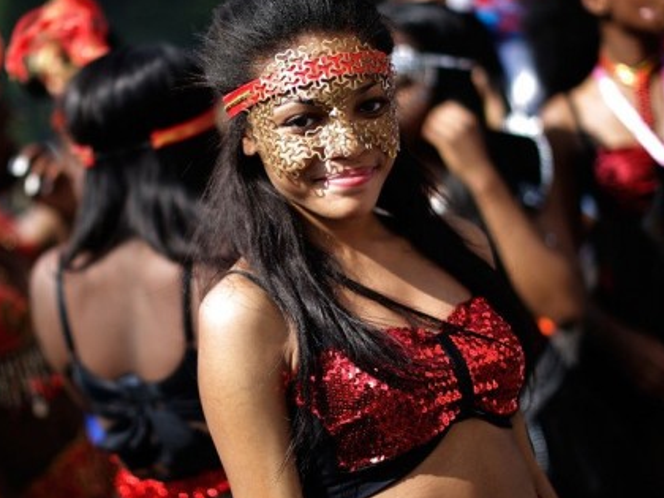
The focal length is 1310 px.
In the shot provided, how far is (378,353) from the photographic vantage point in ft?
7.30

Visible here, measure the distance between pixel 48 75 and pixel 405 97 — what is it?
1.53m

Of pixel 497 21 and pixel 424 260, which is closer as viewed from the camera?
pixel 424 260

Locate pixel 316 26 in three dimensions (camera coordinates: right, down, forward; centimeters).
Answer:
(-3, -39, 232)

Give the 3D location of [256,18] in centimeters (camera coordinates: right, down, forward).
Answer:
(-13, -41, 235)

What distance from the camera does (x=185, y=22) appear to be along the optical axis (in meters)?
22.0

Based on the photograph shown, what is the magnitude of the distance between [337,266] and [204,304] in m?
0.27

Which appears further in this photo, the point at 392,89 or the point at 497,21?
the point at 497,21

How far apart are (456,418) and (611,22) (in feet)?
6.51

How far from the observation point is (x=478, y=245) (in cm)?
263

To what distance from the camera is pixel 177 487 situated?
10.3ft

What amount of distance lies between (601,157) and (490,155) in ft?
1.25

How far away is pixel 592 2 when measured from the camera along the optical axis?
393 centimetres

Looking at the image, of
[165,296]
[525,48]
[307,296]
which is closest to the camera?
[307,296]

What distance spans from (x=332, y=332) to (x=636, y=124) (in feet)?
5.78

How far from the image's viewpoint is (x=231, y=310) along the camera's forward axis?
2220mm

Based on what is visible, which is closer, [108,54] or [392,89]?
[392,89]

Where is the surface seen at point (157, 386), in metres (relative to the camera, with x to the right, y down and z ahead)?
(-0.41, 0.32, 3.07)

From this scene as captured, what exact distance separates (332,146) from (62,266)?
1.27 metres

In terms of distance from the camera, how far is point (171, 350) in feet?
10.1

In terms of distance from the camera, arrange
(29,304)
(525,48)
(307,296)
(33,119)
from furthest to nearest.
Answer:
(33,119) → (525,48) → (29,304) → (307,296)

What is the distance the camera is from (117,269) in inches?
127

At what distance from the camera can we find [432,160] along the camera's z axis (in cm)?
391
